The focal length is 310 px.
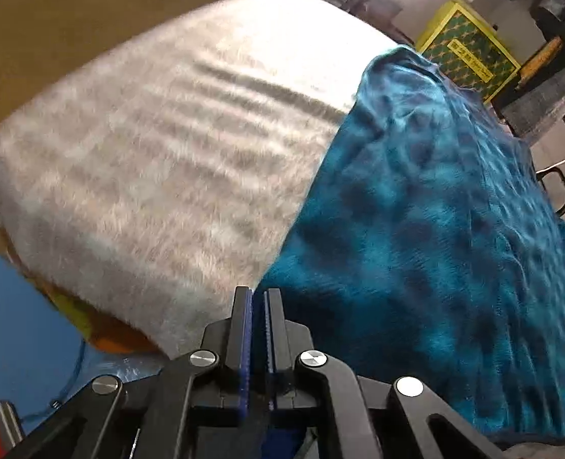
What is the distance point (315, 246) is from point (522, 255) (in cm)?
25.7

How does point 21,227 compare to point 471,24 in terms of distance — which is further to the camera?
point 471,24

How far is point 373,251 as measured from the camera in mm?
185

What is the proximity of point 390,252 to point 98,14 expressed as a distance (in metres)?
0.99

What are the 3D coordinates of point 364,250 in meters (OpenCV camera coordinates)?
(0.049, 0.012, 0.182)

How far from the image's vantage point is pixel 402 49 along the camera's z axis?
1.337ft

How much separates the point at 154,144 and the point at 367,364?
0.17m

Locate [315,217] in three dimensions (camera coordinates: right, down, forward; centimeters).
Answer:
(1.9, -0.7, 18.2)

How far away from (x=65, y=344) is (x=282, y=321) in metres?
0.38

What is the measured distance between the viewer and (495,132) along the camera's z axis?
505 mm

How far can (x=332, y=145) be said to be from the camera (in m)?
0.23

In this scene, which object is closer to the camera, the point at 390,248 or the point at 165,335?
the point at 165,335

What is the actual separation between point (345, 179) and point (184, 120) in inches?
4.56

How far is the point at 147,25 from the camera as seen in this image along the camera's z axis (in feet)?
2.33

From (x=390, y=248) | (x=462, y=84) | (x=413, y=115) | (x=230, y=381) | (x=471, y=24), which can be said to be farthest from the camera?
(x=462, y=84)

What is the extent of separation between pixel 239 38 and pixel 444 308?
0.31m

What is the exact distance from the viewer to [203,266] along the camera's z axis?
0.469 ft

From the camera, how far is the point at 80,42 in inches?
22.42

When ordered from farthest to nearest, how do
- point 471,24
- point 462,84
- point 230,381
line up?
point 462,84, point 471,24, point 230,381

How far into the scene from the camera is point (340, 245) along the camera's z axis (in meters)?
0.18

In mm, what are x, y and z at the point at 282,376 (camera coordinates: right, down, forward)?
(1, 39, 77)

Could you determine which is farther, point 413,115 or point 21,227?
point 413,115

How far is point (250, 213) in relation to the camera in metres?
0.17
